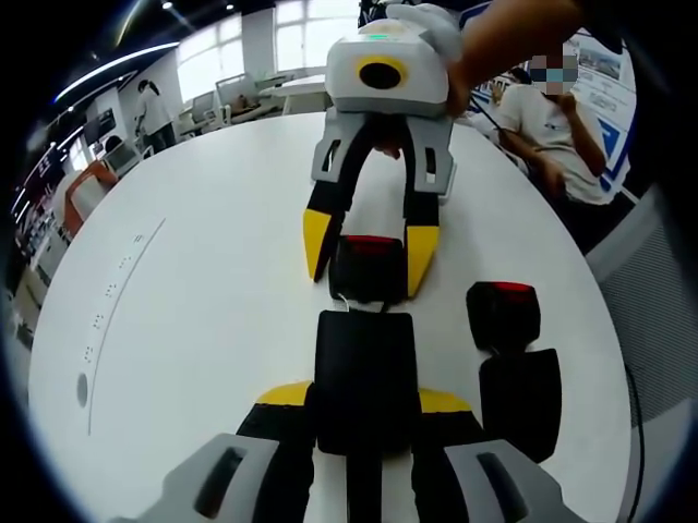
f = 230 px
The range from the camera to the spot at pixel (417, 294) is 6.4 inches.
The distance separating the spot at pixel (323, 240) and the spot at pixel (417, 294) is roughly 3.0 inches.
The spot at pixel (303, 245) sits 7.3 inches from the camera.
